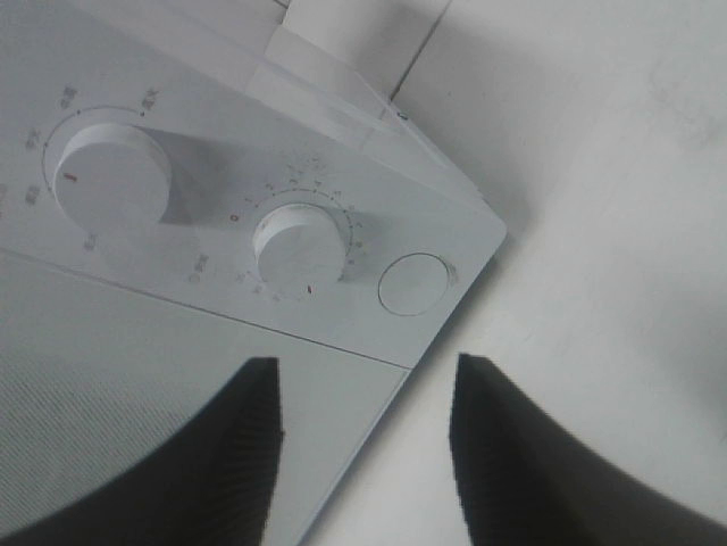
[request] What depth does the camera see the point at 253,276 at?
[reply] Close to 25.6cm.
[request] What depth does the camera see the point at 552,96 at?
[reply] Close to 31.9cm.
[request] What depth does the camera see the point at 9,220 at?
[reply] Close to 21.7cm.
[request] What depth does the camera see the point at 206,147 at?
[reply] Close to 22.0cm.
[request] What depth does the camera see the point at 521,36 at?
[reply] Close to 36.7cm.
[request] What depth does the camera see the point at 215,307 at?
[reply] Close to 25.9cm.
